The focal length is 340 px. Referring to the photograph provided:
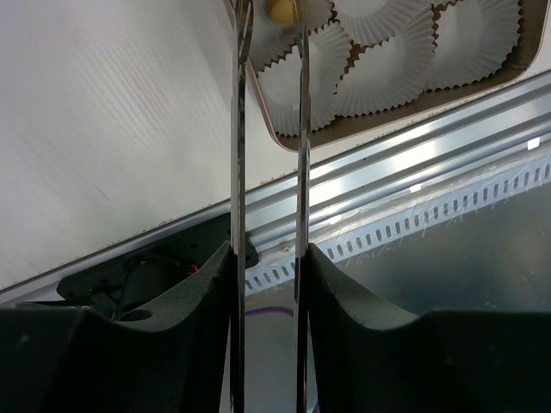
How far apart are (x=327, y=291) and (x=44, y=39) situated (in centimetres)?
25.1

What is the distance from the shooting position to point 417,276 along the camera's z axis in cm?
42.2

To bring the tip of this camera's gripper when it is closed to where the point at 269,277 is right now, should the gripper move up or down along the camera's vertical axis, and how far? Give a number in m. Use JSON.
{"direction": "down", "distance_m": 0.059}

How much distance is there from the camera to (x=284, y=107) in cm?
25.3

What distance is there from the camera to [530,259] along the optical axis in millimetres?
434

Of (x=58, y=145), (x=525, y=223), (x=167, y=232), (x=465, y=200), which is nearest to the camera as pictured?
(x=58, y=145)

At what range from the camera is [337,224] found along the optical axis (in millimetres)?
355

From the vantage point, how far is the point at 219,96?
261 millimetres

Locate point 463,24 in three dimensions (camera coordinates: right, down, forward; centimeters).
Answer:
(13.5, -13.3, 24.1)

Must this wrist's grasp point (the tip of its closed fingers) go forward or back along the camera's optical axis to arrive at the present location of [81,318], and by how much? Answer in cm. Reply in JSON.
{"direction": "back", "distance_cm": 11.6}

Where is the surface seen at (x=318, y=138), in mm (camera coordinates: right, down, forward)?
(31, -52, 252)

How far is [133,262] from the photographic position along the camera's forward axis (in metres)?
0.33

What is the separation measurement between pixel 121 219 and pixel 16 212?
0.281 ft

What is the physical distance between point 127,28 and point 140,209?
0.492 ft

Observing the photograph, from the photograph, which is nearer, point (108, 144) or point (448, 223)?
point (108, 144)

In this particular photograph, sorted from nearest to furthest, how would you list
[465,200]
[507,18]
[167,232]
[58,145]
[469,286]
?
[507,18] → [58,145] → [167,232] → [465,200] → [469,286]

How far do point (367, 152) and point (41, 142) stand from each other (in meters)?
0.27

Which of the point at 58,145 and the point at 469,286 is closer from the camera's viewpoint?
the point at 58,145

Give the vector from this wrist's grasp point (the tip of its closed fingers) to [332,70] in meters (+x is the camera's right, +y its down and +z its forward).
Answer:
(0.043, -0.114, 0.085)

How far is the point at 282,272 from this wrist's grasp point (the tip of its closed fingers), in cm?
23.5

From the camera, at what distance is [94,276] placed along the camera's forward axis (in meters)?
0.34

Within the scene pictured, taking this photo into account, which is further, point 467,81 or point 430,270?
point 430,270

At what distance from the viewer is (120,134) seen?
266mm

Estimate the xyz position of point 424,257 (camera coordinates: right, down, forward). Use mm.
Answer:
(177, 59, 404)

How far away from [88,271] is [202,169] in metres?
0.17

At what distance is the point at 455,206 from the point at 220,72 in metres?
0.28

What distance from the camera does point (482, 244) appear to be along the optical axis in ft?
1.33
